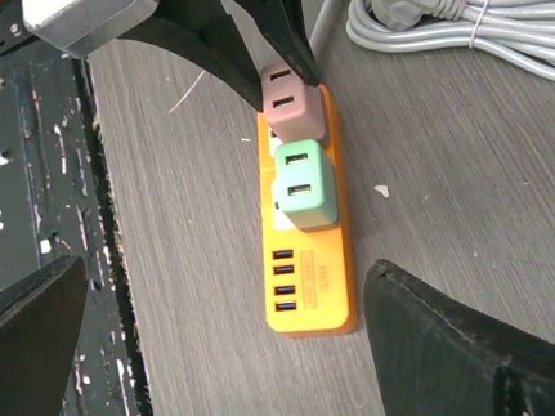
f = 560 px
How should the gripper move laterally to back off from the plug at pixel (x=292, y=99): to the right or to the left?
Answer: Left
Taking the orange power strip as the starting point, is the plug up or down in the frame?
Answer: Up
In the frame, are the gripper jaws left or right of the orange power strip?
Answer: Left
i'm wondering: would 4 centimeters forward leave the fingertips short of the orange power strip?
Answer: Yes
